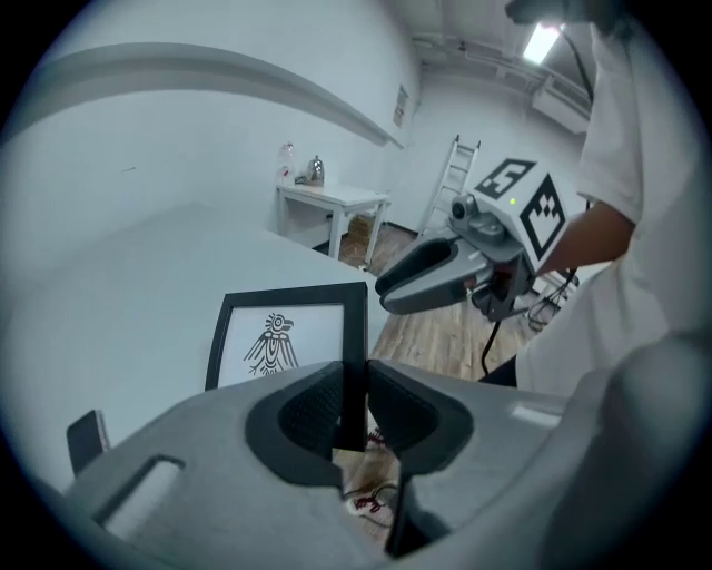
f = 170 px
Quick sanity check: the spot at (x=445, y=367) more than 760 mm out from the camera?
yes
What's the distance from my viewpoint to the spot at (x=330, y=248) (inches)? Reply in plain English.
Measured from the camera, the spot at (x=330, y=248) is 42.8 in away.
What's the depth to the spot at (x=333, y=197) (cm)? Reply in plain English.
The spot at (x=333, y=197) sits 89.2 cm from the camera.
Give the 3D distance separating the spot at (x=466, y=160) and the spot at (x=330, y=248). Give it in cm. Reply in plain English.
distance from the spot at (x=466, y=160) to the spot at (x=330, y=248) is roughly 277.3 cm
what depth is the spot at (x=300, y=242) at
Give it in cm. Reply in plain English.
The camera sees the spot at (x=300, y=242) at a depth of 150.3 cm.
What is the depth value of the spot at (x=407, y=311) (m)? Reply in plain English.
The spot at (x=407, y=311) has a depth from the camera of 0.150 m.
